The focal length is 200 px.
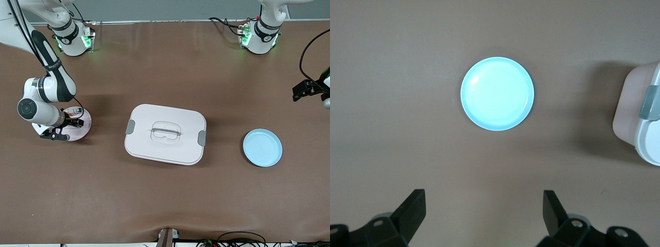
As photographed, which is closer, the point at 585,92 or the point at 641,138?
the point at 641,138

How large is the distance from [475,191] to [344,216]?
40.4 cm

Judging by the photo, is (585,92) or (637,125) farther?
(585,92)

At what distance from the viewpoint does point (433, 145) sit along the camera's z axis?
55.0 cm

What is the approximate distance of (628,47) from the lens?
499 millimetres

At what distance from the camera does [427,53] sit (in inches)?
19.90

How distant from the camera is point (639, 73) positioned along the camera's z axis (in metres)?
0.445

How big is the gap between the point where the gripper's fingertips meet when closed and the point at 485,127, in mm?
366

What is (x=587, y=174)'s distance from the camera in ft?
1.846

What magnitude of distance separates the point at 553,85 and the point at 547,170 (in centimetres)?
23.6

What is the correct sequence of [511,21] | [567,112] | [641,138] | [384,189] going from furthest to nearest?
[384,189], [567,112], [511,21], [641,138]

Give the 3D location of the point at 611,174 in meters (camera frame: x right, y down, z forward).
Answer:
(0.326, 0.138, 0.562)

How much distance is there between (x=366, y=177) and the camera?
56.9 cm

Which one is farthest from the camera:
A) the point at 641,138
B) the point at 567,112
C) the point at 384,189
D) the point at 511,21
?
the point at 384,189

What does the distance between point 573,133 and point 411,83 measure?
1.482ft

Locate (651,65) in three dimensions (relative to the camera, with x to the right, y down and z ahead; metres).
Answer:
(0.326, -0.128, 0.418)

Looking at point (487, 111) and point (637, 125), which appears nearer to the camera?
point (637, 125)

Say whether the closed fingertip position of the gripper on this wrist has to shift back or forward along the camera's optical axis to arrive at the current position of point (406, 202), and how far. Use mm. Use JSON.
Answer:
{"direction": "back", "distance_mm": 35}

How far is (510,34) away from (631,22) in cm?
30.0

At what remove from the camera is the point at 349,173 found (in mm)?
568

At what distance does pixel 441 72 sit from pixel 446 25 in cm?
11.5

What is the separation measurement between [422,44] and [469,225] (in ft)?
1.722

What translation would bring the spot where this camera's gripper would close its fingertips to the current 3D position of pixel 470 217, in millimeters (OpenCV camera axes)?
(-67, 210, 426)

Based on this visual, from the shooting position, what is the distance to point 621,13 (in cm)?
48.5

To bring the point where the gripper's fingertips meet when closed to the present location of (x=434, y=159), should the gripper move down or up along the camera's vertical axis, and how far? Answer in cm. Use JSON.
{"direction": "down", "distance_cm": 3.2}

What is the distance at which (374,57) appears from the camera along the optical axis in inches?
20.01

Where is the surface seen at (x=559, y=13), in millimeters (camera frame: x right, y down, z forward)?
(153, -276, 486)
